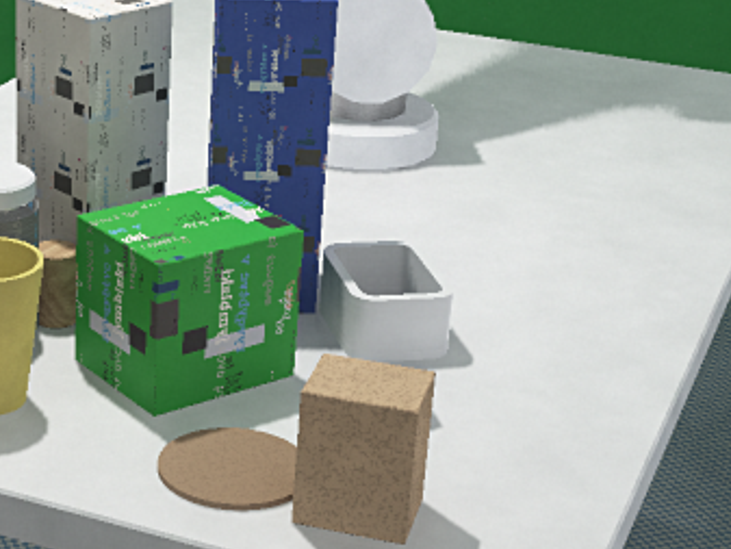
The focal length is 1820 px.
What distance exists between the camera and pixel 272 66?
3.733 ft

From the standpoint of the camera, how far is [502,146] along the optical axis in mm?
1546

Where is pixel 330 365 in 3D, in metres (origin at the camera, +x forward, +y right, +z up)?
(0.963, -0.018, -0.048)

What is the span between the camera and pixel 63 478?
3.237ft

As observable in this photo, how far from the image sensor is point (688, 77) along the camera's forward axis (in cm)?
176.6

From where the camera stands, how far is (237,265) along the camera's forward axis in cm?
106.0

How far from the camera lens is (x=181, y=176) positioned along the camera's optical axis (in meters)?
1.427

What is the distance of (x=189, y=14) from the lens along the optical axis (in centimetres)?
185.7

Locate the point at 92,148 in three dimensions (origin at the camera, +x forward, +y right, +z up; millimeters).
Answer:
(1139, -171, 79)

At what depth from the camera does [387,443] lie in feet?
3.064

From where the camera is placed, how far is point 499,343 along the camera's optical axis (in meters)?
1.190
